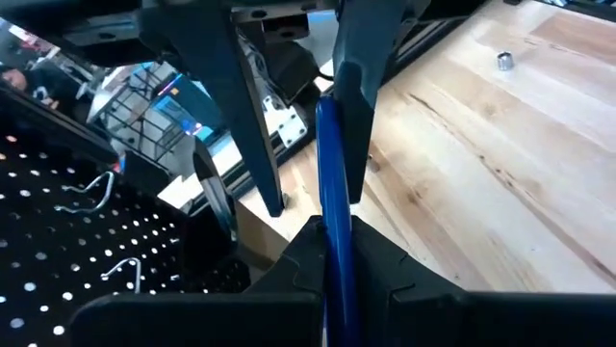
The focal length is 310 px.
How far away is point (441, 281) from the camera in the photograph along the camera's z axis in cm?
6.2

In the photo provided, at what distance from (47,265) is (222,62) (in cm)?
23.9

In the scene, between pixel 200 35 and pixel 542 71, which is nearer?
pixel 200 35

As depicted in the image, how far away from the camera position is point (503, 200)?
1.137 ft

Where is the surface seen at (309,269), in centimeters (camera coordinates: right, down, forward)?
(0.0, 2.0, 6.7)

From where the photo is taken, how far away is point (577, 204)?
30.7cm

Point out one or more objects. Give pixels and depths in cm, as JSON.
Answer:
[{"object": "blue-handled hex key", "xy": [335, 217], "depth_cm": 8.8}]

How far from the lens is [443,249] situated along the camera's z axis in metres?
0.356

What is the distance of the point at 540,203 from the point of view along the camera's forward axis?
0.324 meters

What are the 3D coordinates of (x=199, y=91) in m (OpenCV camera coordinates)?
(-0.773, -0.596, 2.180)

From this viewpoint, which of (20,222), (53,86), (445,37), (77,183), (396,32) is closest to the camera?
(396,32)

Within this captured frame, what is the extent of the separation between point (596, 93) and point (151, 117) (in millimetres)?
3278

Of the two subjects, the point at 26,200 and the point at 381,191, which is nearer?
the point at 26,200

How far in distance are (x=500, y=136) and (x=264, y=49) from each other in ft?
1.103

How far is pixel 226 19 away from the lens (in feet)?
0.319

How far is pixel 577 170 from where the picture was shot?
0.321 m

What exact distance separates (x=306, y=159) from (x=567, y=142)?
0.366 meters

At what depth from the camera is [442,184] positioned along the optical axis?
39.6 centimetres
